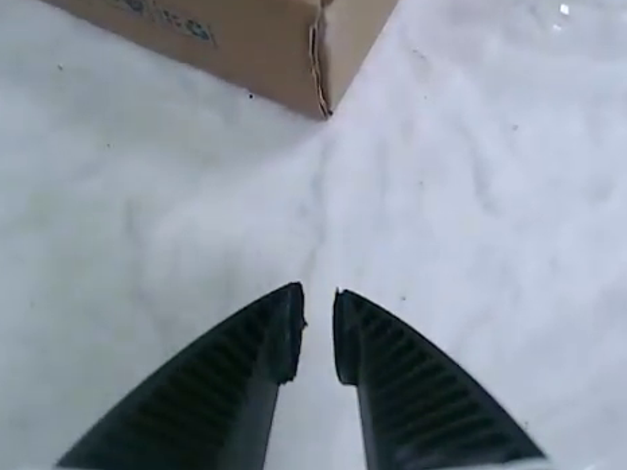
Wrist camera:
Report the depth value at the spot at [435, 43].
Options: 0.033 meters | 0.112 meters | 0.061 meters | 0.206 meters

0.206 meters

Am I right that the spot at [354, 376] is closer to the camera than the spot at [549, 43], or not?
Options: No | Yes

Yes

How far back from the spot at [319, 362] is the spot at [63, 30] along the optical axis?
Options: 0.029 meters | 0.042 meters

0.042 meters

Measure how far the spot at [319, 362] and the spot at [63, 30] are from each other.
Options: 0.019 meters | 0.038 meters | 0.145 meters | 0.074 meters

0.145 meters

